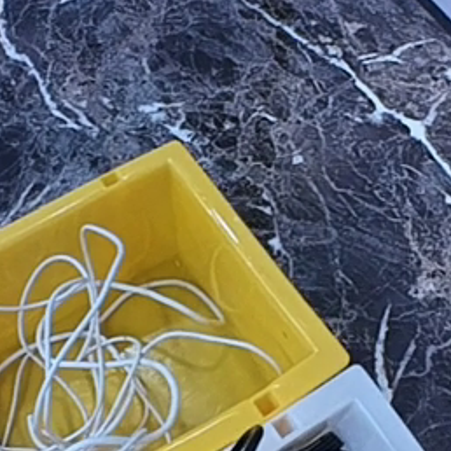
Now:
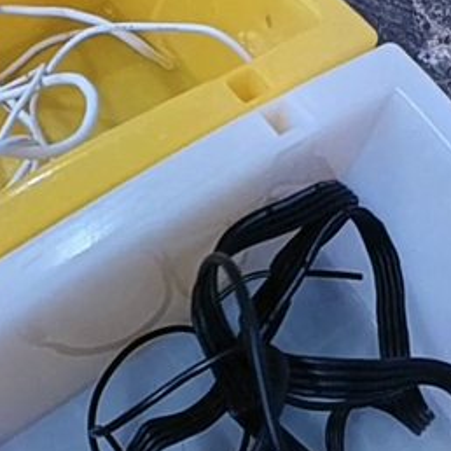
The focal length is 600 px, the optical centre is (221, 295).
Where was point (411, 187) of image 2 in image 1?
[365, 450]
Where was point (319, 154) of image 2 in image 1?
[307, 437]
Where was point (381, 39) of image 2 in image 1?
[381, 280]
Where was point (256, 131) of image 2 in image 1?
[268, 436]
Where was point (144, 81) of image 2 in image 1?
[204, 328]
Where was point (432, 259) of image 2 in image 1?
out of view
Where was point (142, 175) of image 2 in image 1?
out of view
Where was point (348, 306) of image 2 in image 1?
out of view
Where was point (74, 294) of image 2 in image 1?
out of view
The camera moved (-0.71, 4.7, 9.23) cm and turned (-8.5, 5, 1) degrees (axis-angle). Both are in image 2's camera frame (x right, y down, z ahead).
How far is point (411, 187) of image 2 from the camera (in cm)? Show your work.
In image 1: (365, 450)
Lens distortion: too large to triangulate
Depth by eye ≈ 12.4 cm
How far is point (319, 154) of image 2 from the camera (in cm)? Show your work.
In image 1: (307, 437)
Lens distortion: small
Without the rotation = (307, 437) rotated by (8.5, -5, -1) degrees = (254, 344)
Parallax in y = 344 − 154 = 190 px
Pixels from centre = 344 − 295 = 49 px
Depth = (focal length × move down − pixels from centre × move ahead) ÷ parallax = (600 × 4.7 − 49 × 9.23) ÷ 190 = (2820 − 452.27) ÷ 190 = 2367.73 ÷ 190 = 12.5 cm
